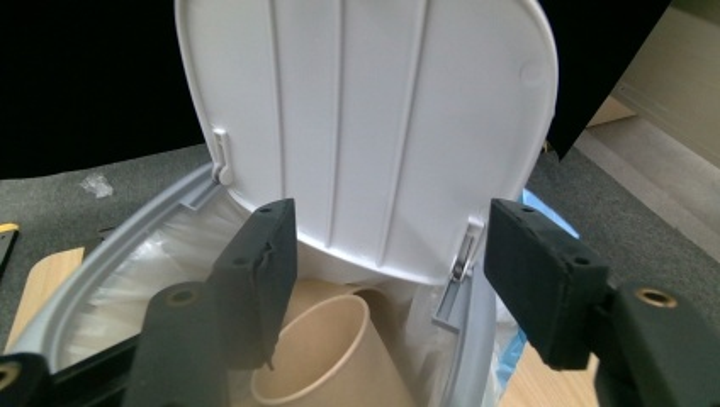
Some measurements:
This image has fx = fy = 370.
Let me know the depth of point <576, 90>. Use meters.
1.141
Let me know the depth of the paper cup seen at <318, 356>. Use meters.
0.228
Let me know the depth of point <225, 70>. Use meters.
0.180
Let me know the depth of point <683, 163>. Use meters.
1.526
